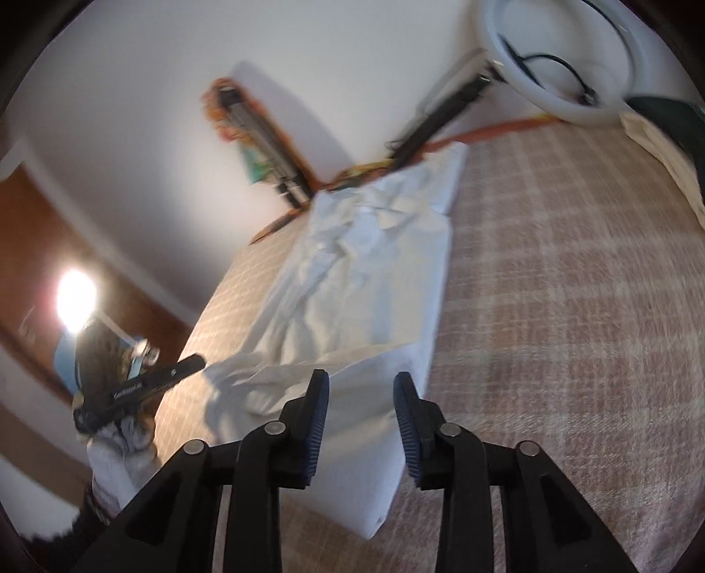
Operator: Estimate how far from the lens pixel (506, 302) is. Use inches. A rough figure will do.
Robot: About 6 inches
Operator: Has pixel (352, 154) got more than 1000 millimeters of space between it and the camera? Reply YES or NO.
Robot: NO
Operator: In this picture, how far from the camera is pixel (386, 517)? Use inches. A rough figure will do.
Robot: About 5 inches
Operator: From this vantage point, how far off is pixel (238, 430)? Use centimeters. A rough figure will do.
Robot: About 21 centimeters
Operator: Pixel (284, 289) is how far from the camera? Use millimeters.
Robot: About 322 millimeters
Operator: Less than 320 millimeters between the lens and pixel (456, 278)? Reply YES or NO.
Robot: YES
